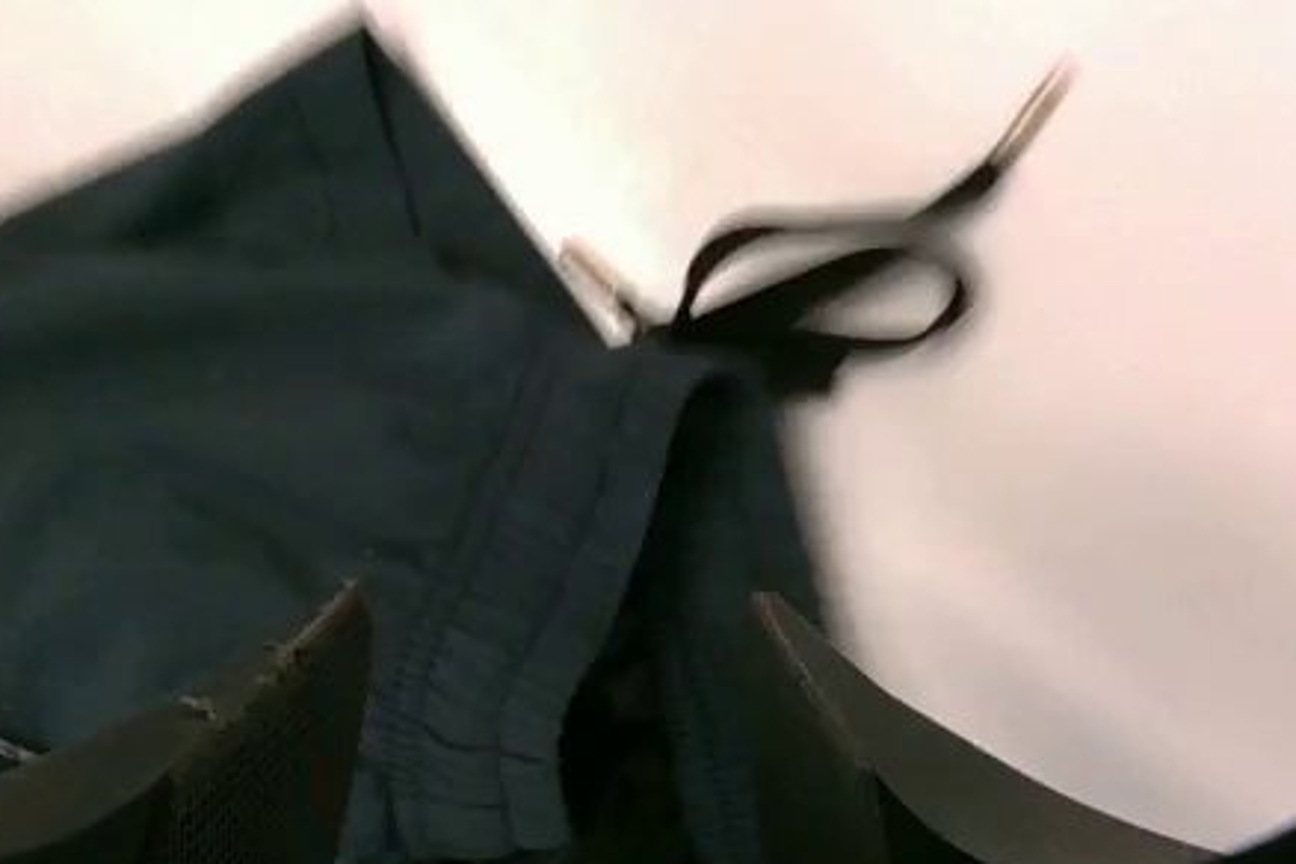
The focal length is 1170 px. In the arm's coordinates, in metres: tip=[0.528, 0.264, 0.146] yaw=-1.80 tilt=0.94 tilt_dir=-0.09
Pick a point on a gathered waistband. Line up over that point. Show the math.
Gathered waistband: at (513, 622)
Going straight down, the gripper lands at: (668, 577)
Gap right in the image ≈ -0.028 m
Gap up in the image ≈ -0.009 m
Image right, in the arm's axes = (cos(yaw), sin(yaw)) = (cos(-1.80), sin(-1.80)) = (-0.227, -0.974)
Image up, in the arm's axes = (-sin(yaw), cos(yaw)) = (0.974, -0.227)
Move = gap right · image right + gap up · image up = -0.028 · (-0.227, -0.974) + (-0.009) · (0.974, -0.227) = (-0.002, 0.029) m
Target = tip + move = (0.528, 0.264) + (-0.002, 0.029) = (0.526, 0.293) m
Length of the move = √((-0.002)² + 0.029²) = 0.029 m
Lined up to begin with (within 0.02 m)? 0.029 ≥ 0.02, so no
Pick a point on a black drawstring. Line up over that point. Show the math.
Black drawstring: at (838, 282)
Going straight down, the gripper lands at: (668, 577)
Gap right in the image ≈ 0.038 m
Gap up in the image ≈ 0.066 m
Image right, in the arm's axes = (cos(yaw), sin(yaw)) = (cos(-1.80), sin(-1.80)) = (-0.227, -0.974)
Image up, in the arm's axes = (-sin(yaw), cos(yaw)) = (0.974, -0.227)
Move = gap right · image right + gap up · image up = 0.038 · (-0.227, -0.974) + 0.066 · (0.974, -0.227) = (0.056, -0.052) m
Target = tip + move = (0.528, 0.264) + (0.056, -0.052) = (0.584, 0.212) m
Length of the move = √(0.056² + (-0.052)²) = 0.076 m
Lined up to begin with (within 0.02 m)? 0.076 ≥ 0.02, so no
